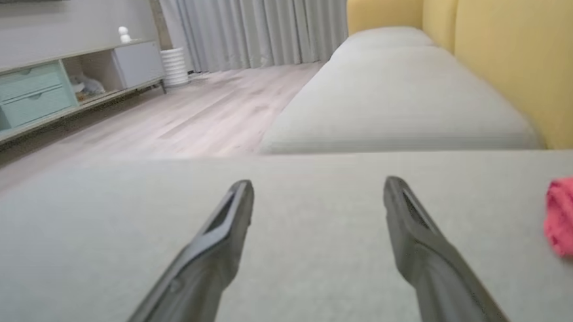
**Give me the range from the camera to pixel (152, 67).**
9.6 feet or so.

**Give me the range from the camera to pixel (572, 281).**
0.7 feet or so.

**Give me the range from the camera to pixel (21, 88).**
6.3 feet or so.

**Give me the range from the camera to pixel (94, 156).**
5.9 feet or so.

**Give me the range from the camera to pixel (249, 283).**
0.8 feet or so.

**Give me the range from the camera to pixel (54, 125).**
8.1 feet or so.

